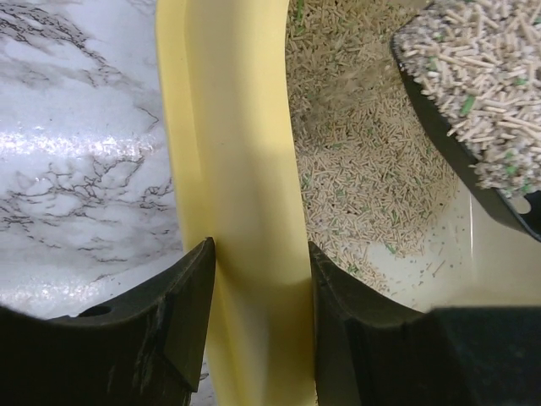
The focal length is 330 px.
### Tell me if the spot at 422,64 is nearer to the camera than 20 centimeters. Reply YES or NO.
YES.

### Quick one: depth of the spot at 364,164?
25.3 centimeters.

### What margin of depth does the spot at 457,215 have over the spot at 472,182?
15.0 centimeters.

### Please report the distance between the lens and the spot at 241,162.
11.4 centimeters.

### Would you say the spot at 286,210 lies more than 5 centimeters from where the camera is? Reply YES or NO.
YES.

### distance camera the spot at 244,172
11.4 centimeters.

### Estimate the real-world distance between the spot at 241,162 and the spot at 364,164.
16.1 centimeters.

